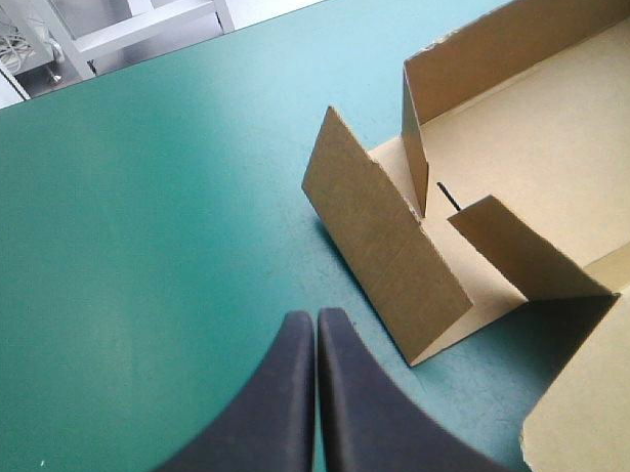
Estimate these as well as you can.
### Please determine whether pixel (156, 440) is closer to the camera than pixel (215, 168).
Yes

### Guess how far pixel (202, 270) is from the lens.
0.450 m

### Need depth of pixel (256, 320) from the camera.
0.415 m

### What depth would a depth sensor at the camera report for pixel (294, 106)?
0.544 m

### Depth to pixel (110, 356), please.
0.420 m

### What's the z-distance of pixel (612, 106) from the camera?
0.425 m

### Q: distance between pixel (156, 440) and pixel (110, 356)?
0.084 m

